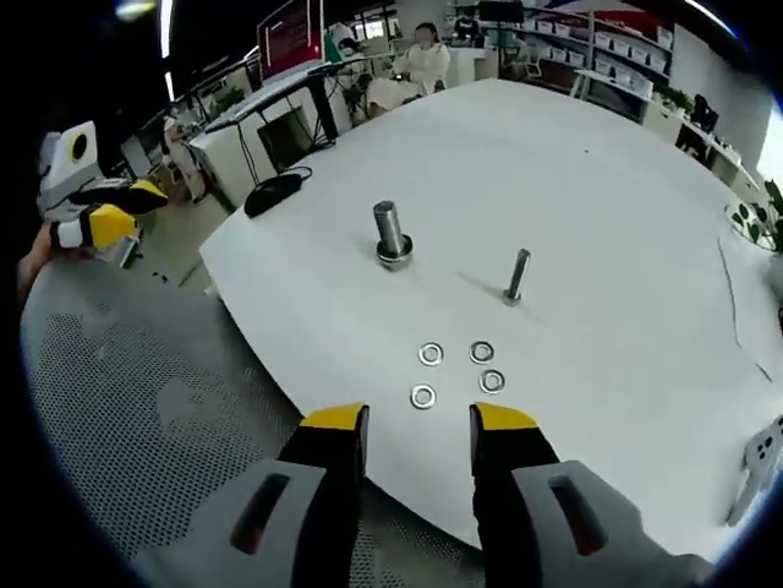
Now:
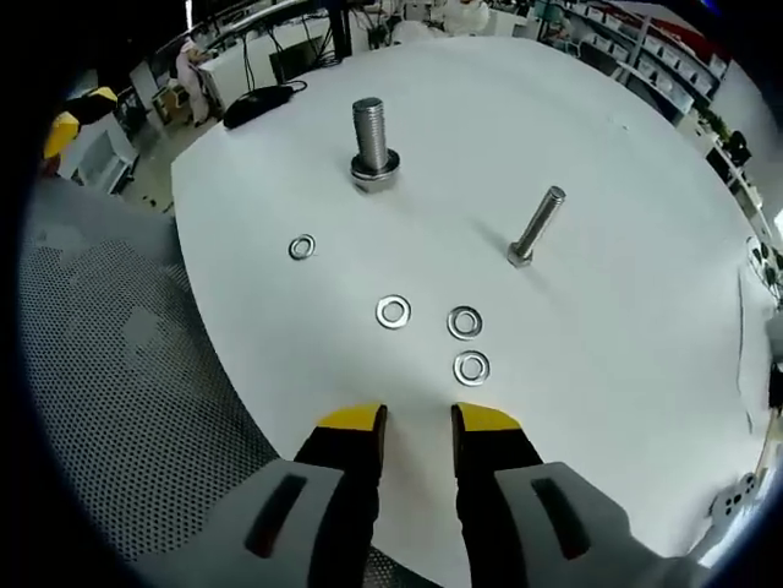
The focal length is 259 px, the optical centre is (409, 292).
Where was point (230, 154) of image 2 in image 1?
[257, 242]
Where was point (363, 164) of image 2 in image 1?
[387, 251]
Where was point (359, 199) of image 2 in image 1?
[385, 274]
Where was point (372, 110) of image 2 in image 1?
[389, 213]
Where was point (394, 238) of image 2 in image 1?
[419, 302]
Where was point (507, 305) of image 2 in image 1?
[508, 334]
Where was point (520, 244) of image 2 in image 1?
[510, 290]
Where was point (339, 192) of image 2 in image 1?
[366, 271]
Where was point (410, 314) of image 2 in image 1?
[443, 354]
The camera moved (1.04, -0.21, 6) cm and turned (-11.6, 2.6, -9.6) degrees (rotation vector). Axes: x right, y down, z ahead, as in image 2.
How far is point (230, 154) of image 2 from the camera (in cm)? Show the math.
In image 1: (257, 242)
Lens distortion: too large to triangulate
Estimated depth ≈ 21.9 cm
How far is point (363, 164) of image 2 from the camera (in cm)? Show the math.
In image 1: (387, 251)
Lens distortion: too large to triangulate
Estimated depth ≈ 16.1 cm
